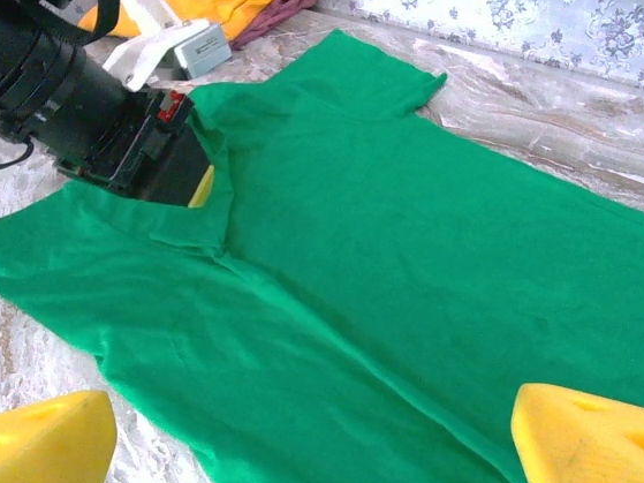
(1) what depth is point (69, 168) at
In inches, please. Leave out the unit.
Solution: 11
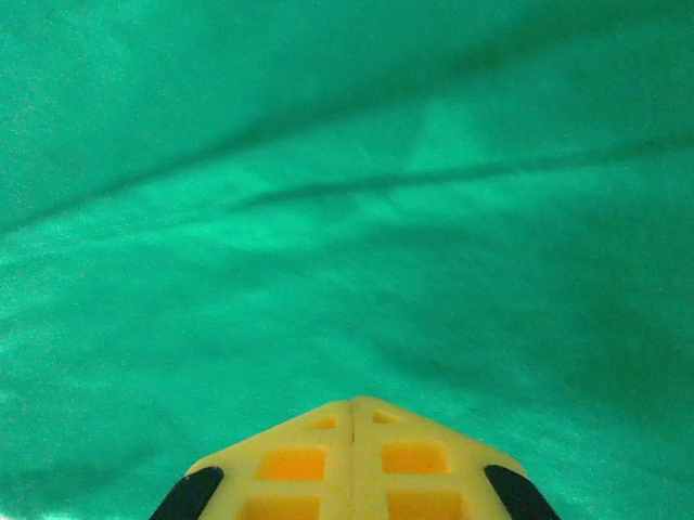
(2) what depth is point (362, 423) at
In inches, please. Leave out the unit.
Solution: 3
